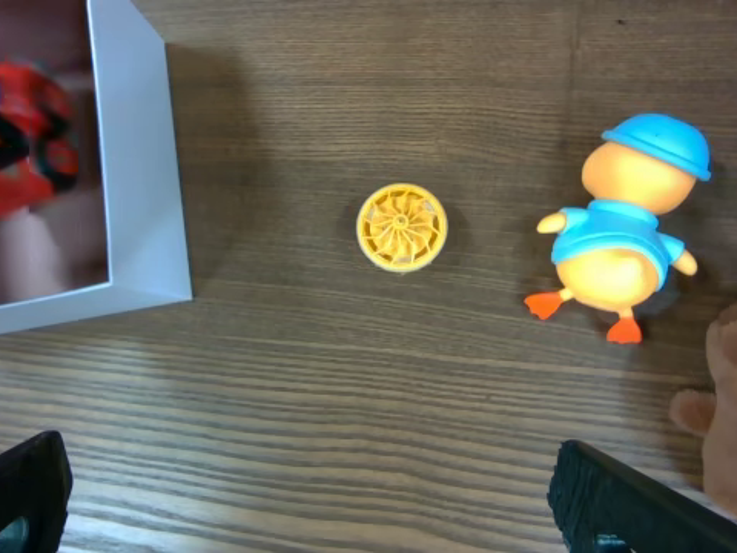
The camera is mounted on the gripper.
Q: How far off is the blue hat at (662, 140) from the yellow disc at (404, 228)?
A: About 133 mm
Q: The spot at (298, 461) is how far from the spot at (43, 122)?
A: About 266 mm
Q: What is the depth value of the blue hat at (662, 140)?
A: About 257 mm
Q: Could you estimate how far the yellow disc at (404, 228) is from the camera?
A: About 288 mm
